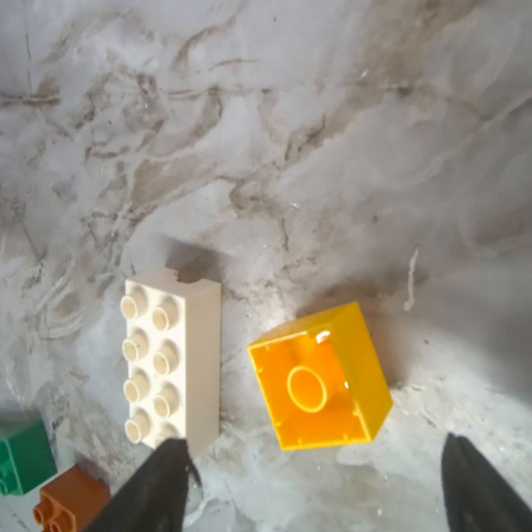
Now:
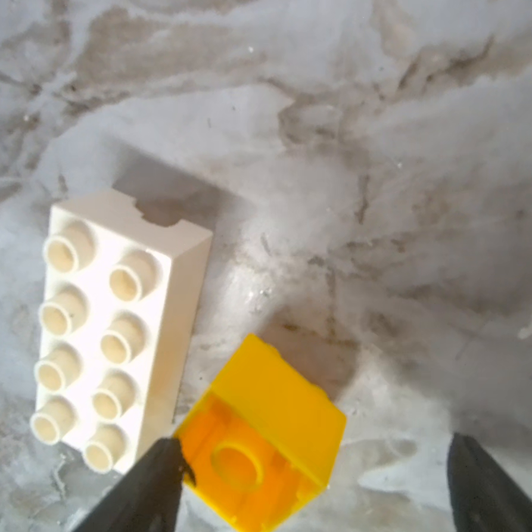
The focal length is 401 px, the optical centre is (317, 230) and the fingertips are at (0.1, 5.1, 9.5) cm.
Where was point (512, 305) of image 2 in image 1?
[392, 286]
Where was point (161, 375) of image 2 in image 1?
[193, 384]
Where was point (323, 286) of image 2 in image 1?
[277, 301]
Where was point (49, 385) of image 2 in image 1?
[132, 398]
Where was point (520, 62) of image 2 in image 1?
[343, 124]
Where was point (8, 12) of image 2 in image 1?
[99, 178]
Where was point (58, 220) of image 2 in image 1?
[128, 288]
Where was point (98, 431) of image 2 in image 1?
[161, 429]
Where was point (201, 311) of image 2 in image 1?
[222, 339]
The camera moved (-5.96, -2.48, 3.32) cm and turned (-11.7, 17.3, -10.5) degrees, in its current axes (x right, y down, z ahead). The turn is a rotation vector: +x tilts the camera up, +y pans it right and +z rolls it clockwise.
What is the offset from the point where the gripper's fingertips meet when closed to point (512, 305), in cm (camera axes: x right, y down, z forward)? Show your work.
Match in image 1: (392, 286)
Lens distortion: small
Corrected for the turn = (392, 286) rotated by (11.7, -17.3, 10.5) degrees = (266, 205)
Parallax in x = 266 − 512 = -246 px
Pixels from centre = 266 − 317 = -51 px
Depth = (focal length × move right − pixels from centre × move ahead) / parallax = (401 × (-5.96) − (-51) × 3.32) / (-246) = (-2389.96 − (-169.32)) / (-246) = -2220.64 / (-246) = 9.0 cm
Right of the camera = (x − centre x) × depth / focal length = (512 − 317) × 9.0 / 401 = 4.4 cm
Down from the camera = (y − centre y) × depth / focal length = (305 − 230) × 9.0 / 401 = 1.7 cm
From the fingertips = (right, down, depth) − fingertips = (4.4, 1.7, 9.0) − (0.1, 5.1, 9.5) = (4.3, -3.4, -0.5) cm
Would closing now pinch that exact spot? no
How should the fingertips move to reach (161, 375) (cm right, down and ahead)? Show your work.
Match in image 1: (193, 384)
Lens distortion: small
Corrected for the turn = (193, 384) rotated by (11.7, -17.3, 10.5) degrees = (31, 274)
Parallax in x = 31 − 161 = -130 px
Pixels from centre = 31 − 317 = -286 px
Depth = (focal length × move right − pixels from centre × move ahead) / parallax = (401 × (-5.96) − (-286) × 3.32) / (-130) = (-2389.96 − (-949.52)) / (-130) = -1440.44 / (-130) = 11.1 cm
Right of the camera ≈ -4.3 cm
Down from the camera ≈ 3.7 cm
From the fingertips = (right, down, depth) − fingertips = (-4.3, 3.7, 11.1) − (0.1, 5.1, 9.5) = (-4.4, -1.4, 1.6) cm
Would closing now pinch that exact spot? no
